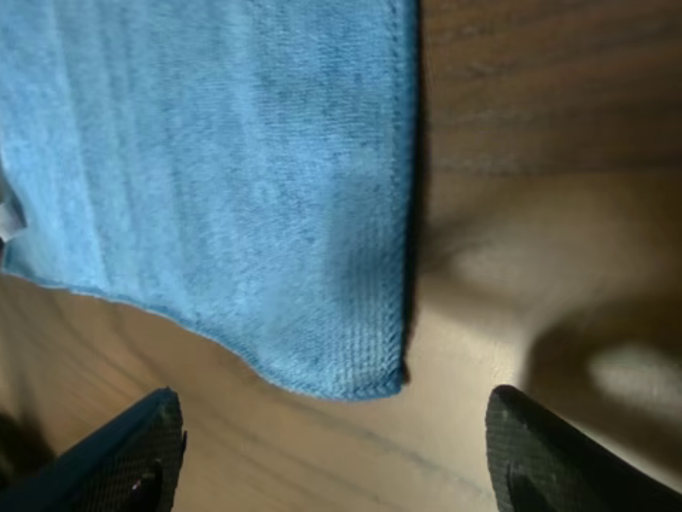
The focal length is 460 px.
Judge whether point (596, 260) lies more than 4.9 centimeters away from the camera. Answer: yes
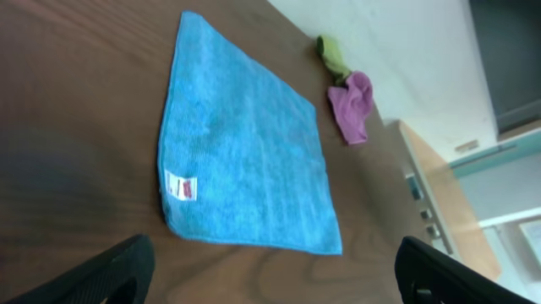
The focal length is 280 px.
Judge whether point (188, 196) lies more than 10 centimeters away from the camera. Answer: yes
